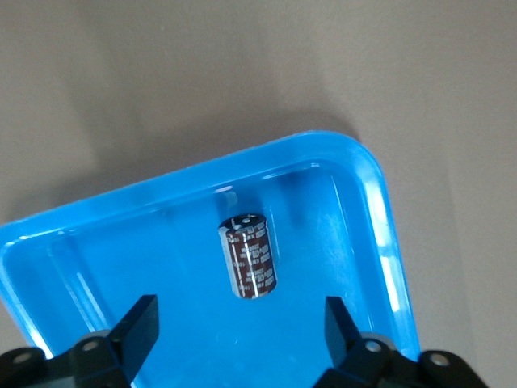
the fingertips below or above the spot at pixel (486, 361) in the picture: above
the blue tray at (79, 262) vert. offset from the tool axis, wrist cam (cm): up 0.7
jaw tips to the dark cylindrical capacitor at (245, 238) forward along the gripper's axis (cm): 2.1
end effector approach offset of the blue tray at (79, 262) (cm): 7.1
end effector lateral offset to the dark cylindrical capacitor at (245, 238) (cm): right 0.1
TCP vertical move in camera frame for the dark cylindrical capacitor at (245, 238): up
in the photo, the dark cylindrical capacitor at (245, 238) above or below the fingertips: above
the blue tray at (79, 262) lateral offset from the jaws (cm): left 12.7
